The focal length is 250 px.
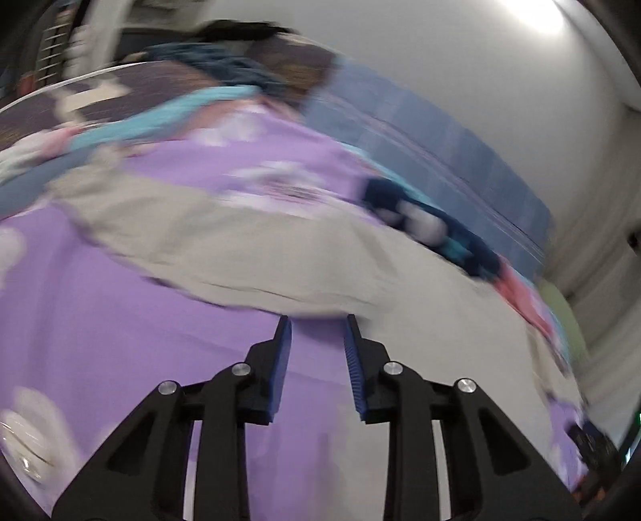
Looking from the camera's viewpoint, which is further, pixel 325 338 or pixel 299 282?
pixel 299 282

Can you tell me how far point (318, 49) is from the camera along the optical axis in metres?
0.802

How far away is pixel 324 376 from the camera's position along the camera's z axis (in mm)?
171

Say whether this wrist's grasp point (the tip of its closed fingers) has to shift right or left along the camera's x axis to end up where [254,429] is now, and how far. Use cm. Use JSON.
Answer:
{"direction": "left", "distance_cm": 4.0}

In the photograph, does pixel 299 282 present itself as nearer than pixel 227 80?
Yes

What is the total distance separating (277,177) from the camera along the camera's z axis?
0.388m

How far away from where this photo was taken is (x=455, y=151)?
0.874 m

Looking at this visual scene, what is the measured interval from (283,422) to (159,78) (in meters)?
0.708

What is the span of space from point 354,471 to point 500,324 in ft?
1.246

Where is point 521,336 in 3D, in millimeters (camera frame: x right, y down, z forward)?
(401, 149, 351)

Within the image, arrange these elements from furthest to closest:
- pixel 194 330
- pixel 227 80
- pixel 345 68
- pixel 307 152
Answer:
pixel 345 68, pixel 227 80, pixel 307 152, pixel 194 330

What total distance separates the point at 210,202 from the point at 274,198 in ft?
0.324

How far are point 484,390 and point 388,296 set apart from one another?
0.180 meters

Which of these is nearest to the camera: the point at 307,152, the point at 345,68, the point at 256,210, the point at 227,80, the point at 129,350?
the point at 129,350

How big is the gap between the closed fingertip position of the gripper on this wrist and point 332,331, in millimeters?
78

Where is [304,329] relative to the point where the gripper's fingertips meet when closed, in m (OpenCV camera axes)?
(-0.012, 0.020, 0.066)

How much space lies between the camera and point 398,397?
6.4 cm

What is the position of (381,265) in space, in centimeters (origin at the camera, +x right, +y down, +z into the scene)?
(7.6, 0.5, 29.6)

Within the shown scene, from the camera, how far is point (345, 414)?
15.3 centimetres

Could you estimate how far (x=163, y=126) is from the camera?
1.050 ft

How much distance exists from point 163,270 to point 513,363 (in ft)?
1.614

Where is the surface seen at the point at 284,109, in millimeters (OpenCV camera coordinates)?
(-90, -393, 550)

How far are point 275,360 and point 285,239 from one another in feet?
0.658

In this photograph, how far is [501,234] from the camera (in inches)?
37.21

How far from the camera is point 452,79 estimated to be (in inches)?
33.31

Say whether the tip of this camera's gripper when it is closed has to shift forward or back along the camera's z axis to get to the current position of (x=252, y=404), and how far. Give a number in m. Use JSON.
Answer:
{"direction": "back", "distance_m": 0.066}

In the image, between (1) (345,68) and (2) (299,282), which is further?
(1) (345,68)
